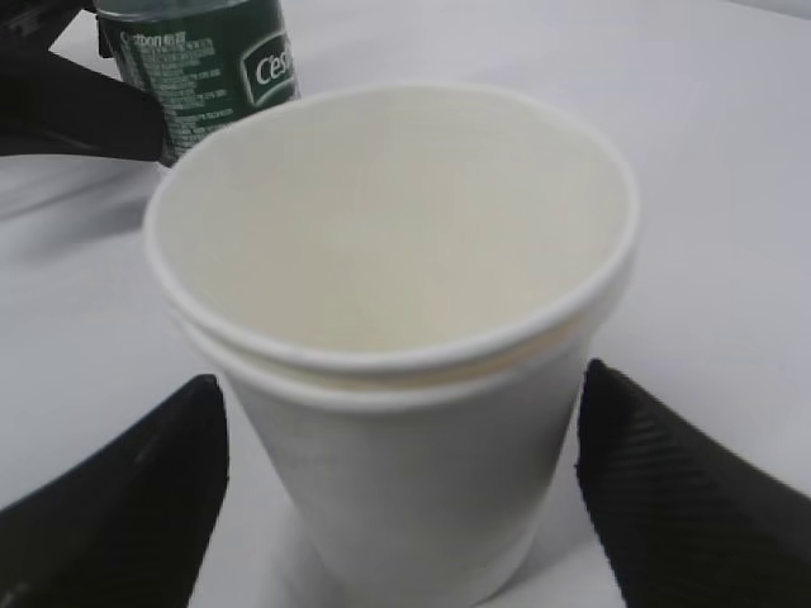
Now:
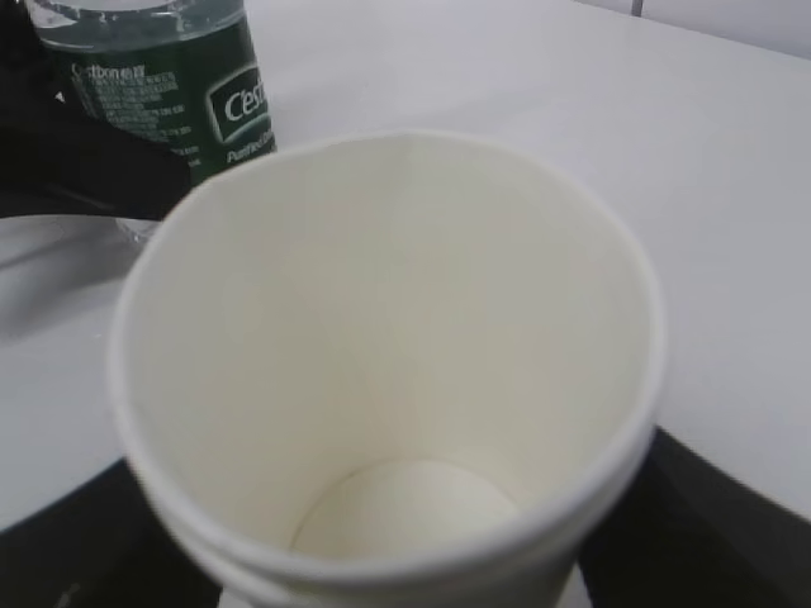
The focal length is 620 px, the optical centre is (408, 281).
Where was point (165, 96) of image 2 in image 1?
[203, 61]
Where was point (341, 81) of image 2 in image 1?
[363, 54]
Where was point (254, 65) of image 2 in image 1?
[281, 32]
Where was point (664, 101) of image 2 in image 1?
[673, 67]
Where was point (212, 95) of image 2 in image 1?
[245, 60]
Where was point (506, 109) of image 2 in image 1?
[520, 77]
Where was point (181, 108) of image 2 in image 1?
[218, 72]
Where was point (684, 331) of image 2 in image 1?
[677, 270]
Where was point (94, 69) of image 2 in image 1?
[138, 37]
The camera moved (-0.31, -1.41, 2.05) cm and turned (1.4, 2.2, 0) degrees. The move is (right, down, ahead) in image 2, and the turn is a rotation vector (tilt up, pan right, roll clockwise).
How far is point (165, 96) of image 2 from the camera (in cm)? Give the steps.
Match in image 1: (203, 61)
Lens distortion: small
With the camera's turn undone = (203, 61) rotated by (-1.4, -2.2, 0) degrees = (178, 75)
Disparity in y = 75 - 96 = -21 px
Pixels from centre = 75 - 281 = -206 px
Depth = (focal length · move down - pixels from centre · move ahead) / disparity = (620 · (-1.41) - (-206) · 2.05) / (-21) = (-874.2 - (-422.3)) / (-21) = -451.9 / (-21) = 21.5 cm
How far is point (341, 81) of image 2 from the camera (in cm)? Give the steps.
Match in image 1: (363, 54)
Lens distortion: small
With the camera's turn undone = (363, 54) rotated by (-1.4, -2.2, 0) degrees = (339, 70)
Disparity in y = 70 - 81 = -11 px
Pixels from centre = 70 - 281 = -211 px
Depth = (focal length · move down - pixels from centre · move ahead) / disparity = (620 · (-1.41) - (-211) · 2.05) / (-11) = (-874.2 - (-432.55)) / (-11) = -441.65 / (-11) = 40.1 cm
